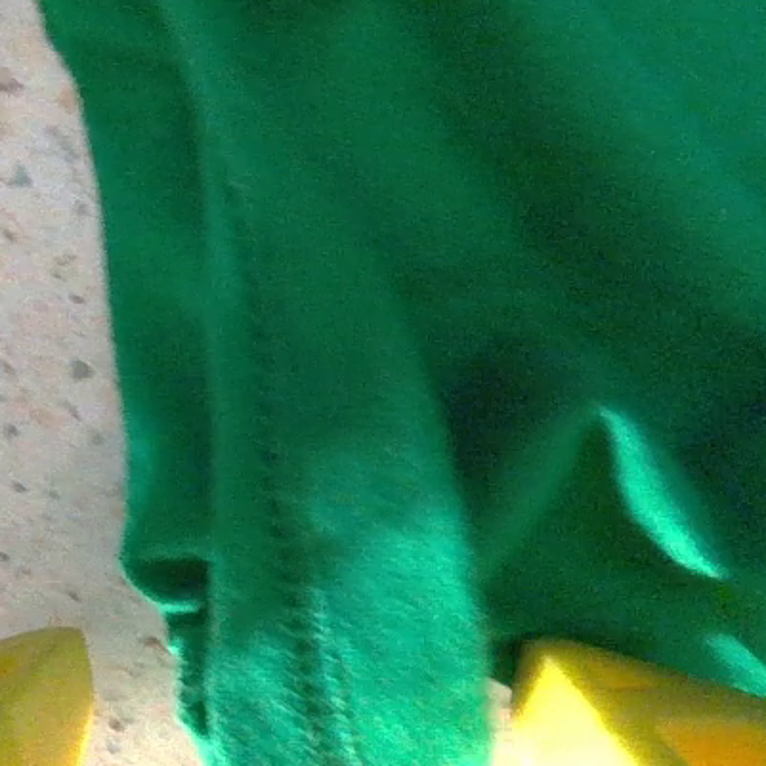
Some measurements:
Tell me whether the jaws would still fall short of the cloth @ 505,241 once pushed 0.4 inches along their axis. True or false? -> true
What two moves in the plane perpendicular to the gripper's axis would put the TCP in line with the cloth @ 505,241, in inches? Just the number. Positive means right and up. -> [1.0, 1.9]
